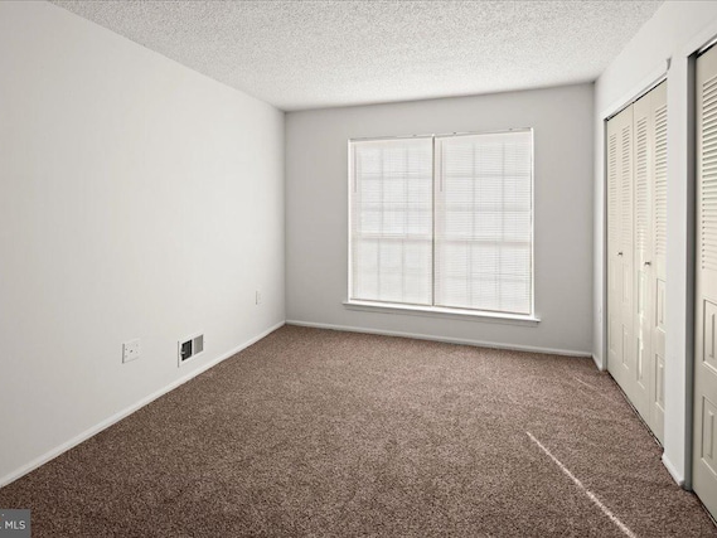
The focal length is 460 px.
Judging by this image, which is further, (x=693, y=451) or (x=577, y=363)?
(x=577, y=363)

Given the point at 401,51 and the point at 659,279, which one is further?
the point at 401,51

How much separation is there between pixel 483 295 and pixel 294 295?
2.12m

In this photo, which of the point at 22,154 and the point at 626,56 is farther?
the point at 626,56

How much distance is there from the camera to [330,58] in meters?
3.41

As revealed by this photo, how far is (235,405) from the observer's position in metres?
3.22

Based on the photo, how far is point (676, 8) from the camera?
237 cm

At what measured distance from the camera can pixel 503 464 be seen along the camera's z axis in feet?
8.14

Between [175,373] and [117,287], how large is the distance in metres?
0.93

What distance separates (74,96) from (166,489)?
221 centimetres

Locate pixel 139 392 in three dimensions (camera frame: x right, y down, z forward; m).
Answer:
(-1.54, 0.87, 3.21)

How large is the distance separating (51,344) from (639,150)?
373cm

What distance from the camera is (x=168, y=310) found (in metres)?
3.47

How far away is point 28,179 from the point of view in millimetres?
2347

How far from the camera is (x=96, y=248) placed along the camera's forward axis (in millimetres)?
2795

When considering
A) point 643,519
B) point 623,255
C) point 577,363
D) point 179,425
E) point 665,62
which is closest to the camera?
point 643,519

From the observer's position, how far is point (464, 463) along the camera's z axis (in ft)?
8.17

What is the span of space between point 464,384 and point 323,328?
2075 mm

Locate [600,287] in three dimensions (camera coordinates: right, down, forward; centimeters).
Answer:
(205, 16, 399)

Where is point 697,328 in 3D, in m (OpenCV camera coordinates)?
(1.55, 0.27, 2.16)

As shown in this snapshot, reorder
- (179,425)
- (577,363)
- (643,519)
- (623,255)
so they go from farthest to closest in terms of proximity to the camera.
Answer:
(577,363) > (623,255) > (179,425) > (643,519)

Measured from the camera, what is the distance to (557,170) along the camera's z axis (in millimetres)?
4339

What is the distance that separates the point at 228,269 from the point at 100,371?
1.58 meters
